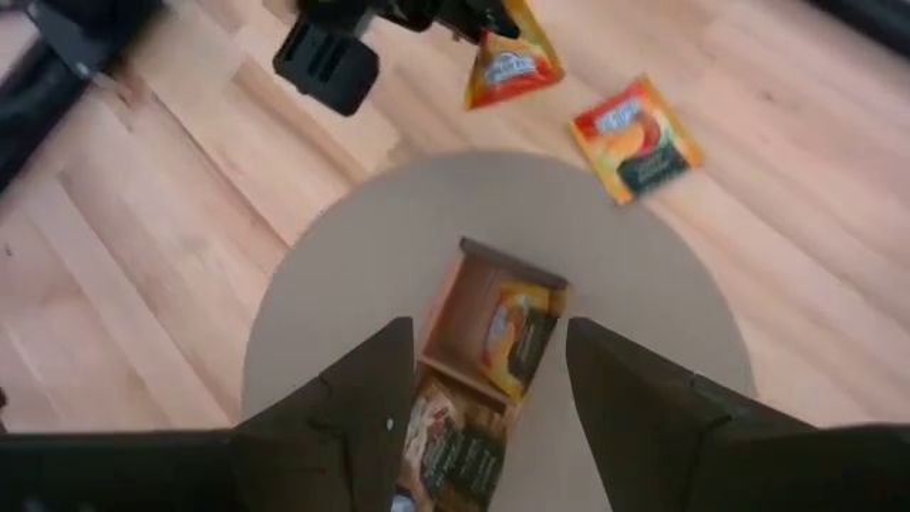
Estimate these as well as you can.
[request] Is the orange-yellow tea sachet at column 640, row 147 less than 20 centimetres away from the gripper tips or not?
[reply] No.
